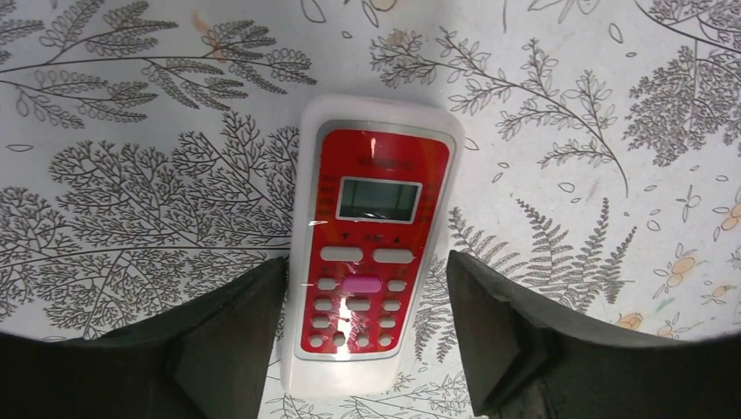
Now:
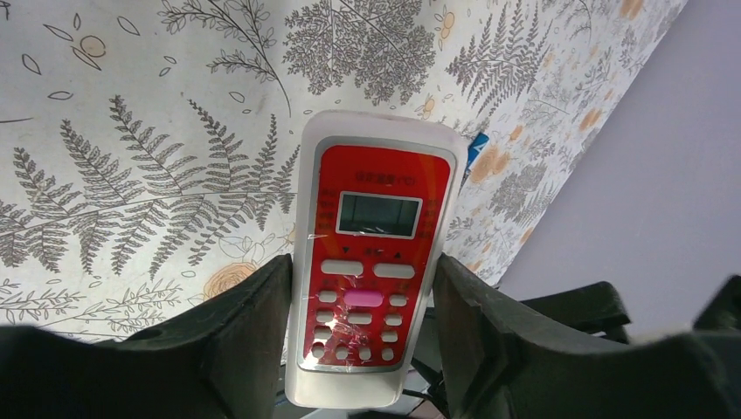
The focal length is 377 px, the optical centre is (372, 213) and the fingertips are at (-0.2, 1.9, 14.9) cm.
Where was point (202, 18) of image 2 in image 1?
[537, 117]
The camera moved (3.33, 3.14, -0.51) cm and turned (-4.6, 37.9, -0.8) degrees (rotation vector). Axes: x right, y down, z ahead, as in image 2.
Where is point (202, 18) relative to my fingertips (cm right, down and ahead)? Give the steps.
In image 1: (537, 117)
Lens distortion: small
Without the rotation = (537, 117) rotated by (4.6, -37.9, 0.8) degrees = (278, 90)
Shift in x = 278 - 202 = 76 px
Pixels from centre = 278 - 372 = -94 px
Depth = (focal length * move right - pixels from centre * move ahead) / shift = (377 * 3.33 - (-94) * (-0.51)) / 76 = (1255.41 - 47.94) / 76 = 1207.47 / 76 = 15.9 cm
Right of the camera ≈ -7.3 cm
Down from the camera ≈ -8.3 cm
From the fingertips = (right, down, depth) - fingertips = (-7.3, -8.3, 15.9) - (-0.2, 1.9, 14.9) = (-7.1, -10.2, 1.0) cm
Would the fingertips close on that exact spot? no
